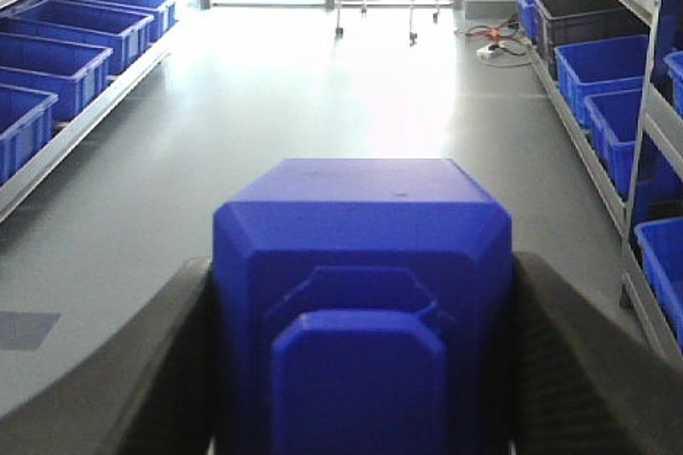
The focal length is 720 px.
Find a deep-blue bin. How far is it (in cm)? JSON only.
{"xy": [364, 269], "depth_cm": 9.5}
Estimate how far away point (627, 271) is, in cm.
170.7
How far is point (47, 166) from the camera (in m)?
2.250
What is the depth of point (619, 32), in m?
2.639
